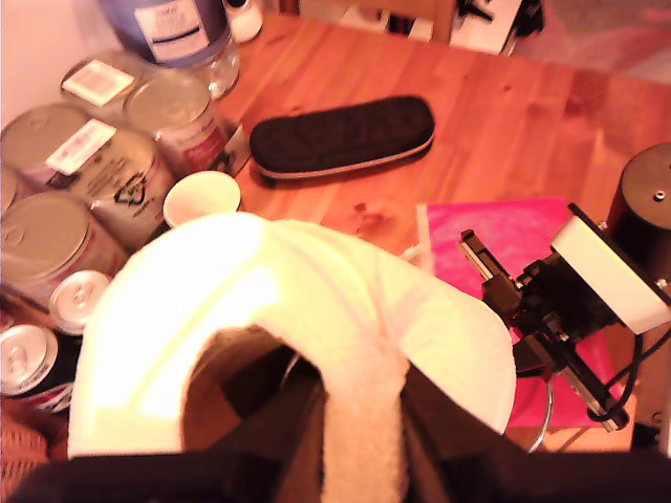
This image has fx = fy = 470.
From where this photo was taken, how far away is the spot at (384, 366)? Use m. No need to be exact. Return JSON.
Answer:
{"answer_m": 0.09}
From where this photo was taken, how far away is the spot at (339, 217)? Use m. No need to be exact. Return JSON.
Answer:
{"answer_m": 0.58}
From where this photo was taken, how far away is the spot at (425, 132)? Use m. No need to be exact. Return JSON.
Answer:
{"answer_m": 0.59}
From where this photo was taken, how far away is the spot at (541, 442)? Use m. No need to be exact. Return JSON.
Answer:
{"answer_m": 0.43}
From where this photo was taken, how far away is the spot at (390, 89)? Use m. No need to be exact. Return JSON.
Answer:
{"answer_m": 0.69}
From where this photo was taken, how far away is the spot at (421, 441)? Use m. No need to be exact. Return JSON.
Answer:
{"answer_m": 0.09}
